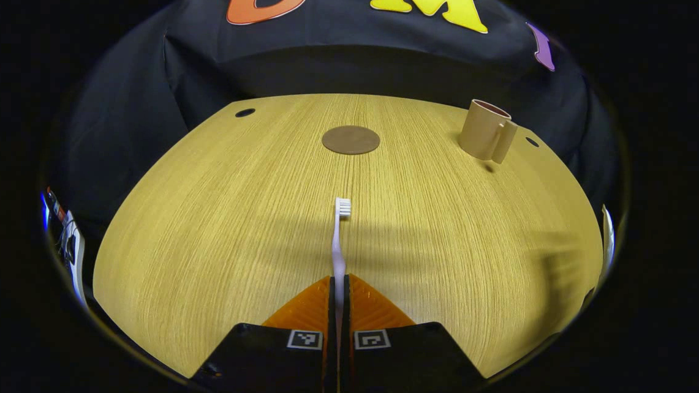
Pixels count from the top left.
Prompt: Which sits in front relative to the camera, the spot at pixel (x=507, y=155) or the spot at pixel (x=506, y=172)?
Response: The spot at pixel (x=506, y=172).

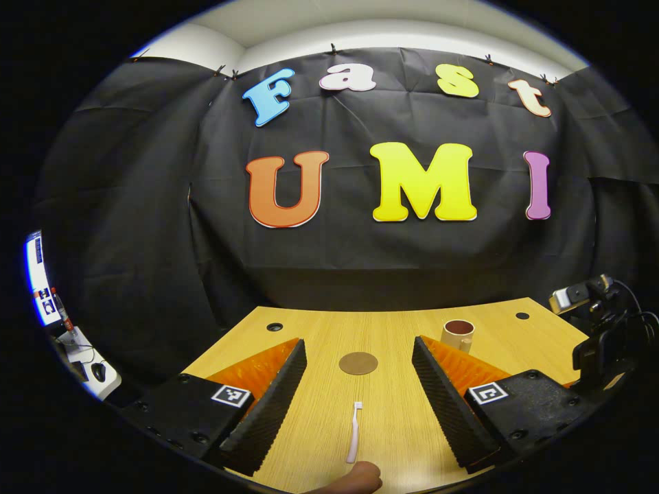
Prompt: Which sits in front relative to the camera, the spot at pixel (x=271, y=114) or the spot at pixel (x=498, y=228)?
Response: The spot at pixel (x=498, y=228).

